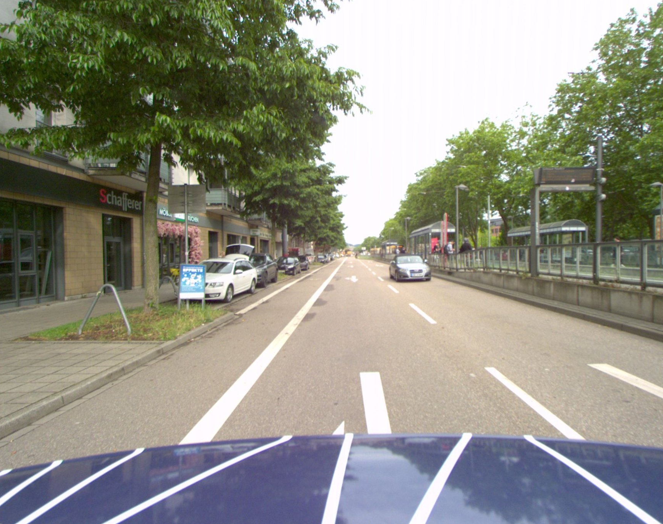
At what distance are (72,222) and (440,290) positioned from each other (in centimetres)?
1333

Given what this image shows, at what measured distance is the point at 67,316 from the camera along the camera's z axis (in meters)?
9.54

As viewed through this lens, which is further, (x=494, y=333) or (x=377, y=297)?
(x=377, y=297)

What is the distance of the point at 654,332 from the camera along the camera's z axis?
225 inches

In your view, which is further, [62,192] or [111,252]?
[111,252]

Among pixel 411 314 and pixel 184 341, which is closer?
pixel 184 341

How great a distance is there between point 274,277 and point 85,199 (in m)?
9.18

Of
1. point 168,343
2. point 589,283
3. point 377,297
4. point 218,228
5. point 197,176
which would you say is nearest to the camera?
point 168,343

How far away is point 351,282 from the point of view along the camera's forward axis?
64.1 ft

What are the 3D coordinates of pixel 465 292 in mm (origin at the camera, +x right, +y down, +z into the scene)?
(5158, 1170, 13131)

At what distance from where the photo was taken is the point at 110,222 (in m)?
14.1

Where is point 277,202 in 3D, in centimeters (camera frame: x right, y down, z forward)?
(-313, -352, 2080)

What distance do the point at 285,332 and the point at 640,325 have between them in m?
6.84

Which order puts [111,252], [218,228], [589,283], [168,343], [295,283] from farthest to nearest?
[218,228]
[295,283]
[111,252]
[589,283]
[168,343]

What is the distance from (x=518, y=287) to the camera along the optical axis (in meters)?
10.7

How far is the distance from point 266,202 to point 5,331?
57.2 ft

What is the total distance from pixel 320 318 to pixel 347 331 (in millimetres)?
1693

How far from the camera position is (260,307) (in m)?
11.8

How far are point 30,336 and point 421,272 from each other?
14.8 metres

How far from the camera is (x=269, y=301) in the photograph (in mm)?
13001

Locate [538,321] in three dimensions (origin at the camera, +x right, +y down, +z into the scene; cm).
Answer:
(472, 135, 768)

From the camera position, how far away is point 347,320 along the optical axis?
885cm

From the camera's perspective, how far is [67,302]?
37.7 feet
